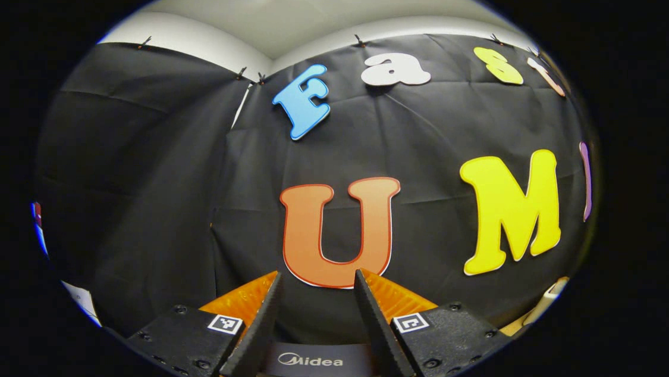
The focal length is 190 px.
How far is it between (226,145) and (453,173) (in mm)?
721

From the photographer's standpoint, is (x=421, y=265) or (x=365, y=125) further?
(x=365, y=125)

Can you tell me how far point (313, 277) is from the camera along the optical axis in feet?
1.226

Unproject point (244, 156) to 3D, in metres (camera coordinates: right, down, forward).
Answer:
(-0.302, -0.124, 0.572)

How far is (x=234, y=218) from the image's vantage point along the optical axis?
0.485 meters

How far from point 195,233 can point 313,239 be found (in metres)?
0.394

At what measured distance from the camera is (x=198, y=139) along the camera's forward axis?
528 mm

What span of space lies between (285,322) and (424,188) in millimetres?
506

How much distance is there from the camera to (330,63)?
0.595 m

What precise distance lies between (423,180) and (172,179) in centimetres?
70.8

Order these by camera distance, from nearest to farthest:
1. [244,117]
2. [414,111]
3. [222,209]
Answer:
[414,111], [222,209], [244,117]

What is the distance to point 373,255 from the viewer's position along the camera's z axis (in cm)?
35.5

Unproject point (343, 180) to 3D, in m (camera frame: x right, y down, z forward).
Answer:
(0.021, -0.022, 0.440)

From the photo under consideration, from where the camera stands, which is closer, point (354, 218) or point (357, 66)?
point (354, 218)

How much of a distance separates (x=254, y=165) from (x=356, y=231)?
0.385 m

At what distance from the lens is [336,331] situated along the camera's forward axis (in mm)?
318

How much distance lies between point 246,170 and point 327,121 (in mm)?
304

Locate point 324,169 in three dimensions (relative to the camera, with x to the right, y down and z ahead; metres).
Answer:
(-0.025, -0.054, 0.471)

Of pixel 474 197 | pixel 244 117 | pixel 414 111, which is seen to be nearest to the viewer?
pixel 474 197

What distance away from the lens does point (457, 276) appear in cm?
28.5

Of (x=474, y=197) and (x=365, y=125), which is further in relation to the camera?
(x=365, y=125)

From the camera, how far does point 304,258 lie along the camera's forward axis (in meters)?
0.395

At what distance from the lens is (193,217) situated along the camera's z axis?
0.469m
